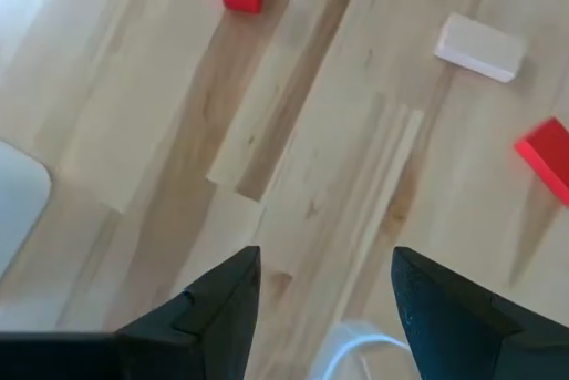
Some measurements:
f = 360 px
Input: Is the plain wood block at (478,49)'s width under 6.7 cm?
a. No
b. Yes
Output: b. Yes
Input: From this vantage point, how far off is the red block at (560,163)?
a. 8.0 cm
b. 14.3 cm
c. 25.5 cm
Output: c. 25.5 cm
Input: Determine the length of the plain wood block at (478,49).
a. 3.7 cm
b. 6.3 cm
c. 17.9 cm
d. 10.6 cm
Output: b. 6.3 cm
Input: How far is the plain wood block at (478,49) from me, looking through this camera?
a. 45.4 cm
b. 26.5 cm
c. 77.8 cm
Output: b. 26.5 cm
